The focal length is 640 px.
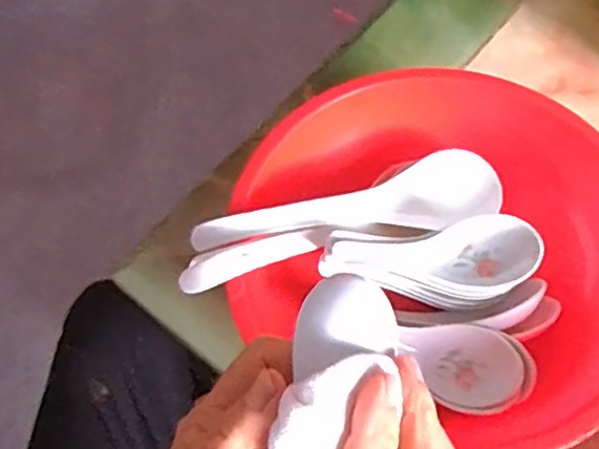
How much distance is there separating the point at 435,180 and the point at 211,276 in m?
0.171

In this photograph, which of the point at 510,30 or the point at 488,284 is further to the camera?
the point at 510,30

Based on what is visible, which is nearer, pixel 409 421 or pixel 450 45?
pixel 409 421

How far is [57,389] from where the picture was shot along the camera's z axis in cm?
50.4

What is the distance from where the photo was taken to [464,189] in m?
0.437

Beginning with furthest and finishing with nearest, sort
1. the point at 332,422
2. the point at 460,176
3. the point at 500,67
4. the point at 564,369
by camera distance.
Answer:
the point at 500,67 > the point at 460,176 > the point at 564,369 > the point at 332,422

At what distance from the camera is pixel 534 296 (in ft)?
1.287

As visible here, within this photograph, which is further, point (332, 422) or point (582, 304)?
point (582, 304)

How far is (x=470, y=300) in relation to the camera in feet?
1.278

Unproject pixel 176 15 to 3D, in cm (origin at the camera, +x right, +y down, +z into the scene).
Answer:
(-24.3, -41.5, 127.5)

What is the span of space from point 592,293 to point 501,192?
0.088 m

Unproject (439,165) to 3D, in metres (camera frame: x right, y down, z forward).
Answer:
(0.094, -0.040, 0.432)

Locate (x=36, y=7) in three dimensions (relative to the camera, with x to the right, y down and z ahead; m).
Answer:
(-0.546, -0.449, 1.333)

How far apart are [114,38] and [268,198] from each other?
100.7 cm

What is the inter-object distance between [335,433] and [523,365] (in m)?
0.194

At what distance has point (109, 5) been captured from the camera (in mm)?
1313

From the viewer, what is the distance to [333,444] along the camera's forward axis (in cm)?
21.9

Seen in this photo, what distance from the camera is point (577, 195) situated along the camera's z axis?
0.405 metres

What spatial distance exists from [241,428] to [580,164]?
29.4 centimetres

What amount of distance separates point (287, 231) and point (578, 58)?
309 mm

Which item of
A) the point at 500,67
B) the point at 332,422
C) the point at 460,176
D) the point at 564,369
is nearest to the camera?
the point at 332,422

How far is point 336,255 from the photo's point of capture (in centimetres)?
37.0

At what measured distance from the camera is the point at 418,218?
443 mm
